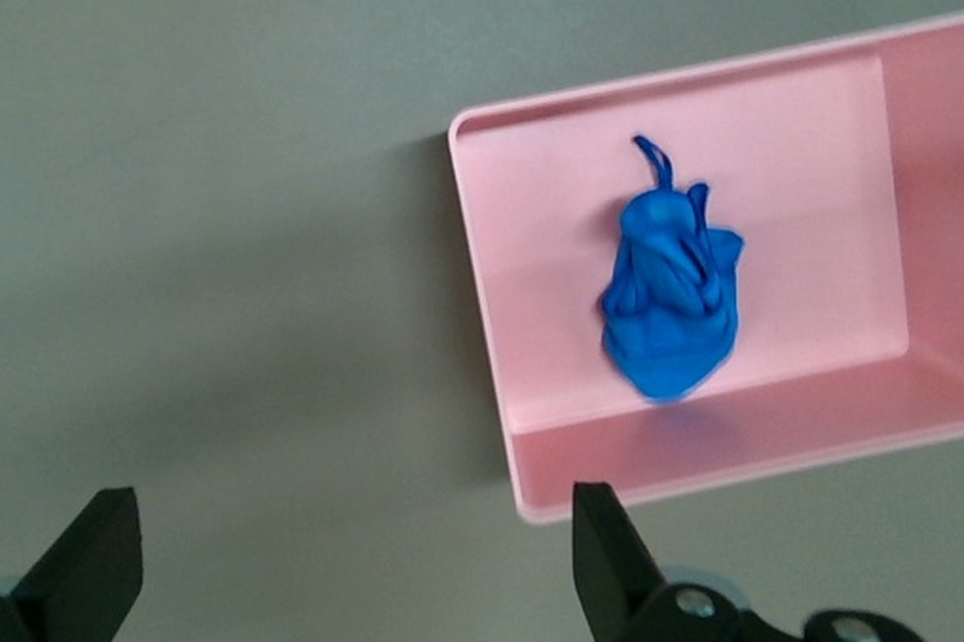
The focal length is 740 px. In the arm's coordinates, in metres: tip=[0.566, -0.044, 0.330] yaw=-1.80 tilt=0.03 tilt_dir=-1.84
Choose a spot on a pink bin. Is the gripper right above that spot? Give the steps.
Pink bin: pixel (797, 132)
Where the gripper would land: (370, 264)
Gap right in the picture ~ 0.286 m
Gap up in the picture ~ 0.083 m
Picture right, in the arm's axes = (cos(yaw), sin(yaw)) = (cos(-1.80), sin(-1.80)) = (-0.227, -0.974)
Picture up, in the arm's axes = (-sin(yaw), cos(yaw)) = (0.974, -0.227)
Move = gap right * picture right + gap up * picture up = 0.286 * (-0.227, -0.974) + 0.083 * (0.974, -0.227) = (0.016, -0.297) m
New position = tip + move = (0.566, -0.044) + (0.016, -0.297) = (0.582, -0.341) m
Length of the move = sqrt(0.016**2 + (-0.297)**2) = 0.297 m
Lined up (within 0.02 m)? 0.297 >= 0.02, so no
